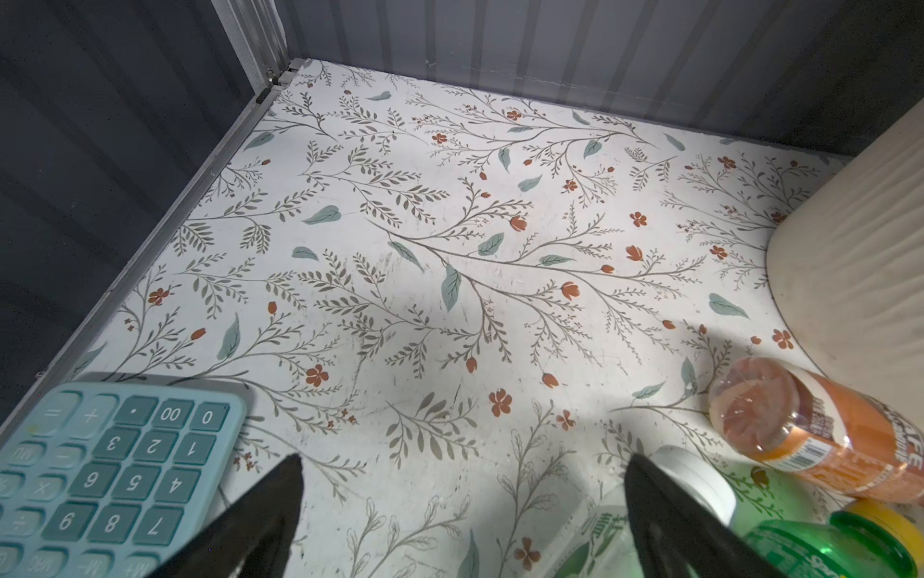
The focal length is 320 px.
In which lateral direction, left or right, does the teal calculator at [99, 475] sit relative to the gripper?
left
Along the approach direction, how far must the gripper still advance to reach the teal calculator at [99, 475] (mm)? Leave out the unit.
54
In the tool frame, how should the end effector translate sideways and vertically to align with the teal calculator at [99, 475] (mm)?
192 to the left and 72 down
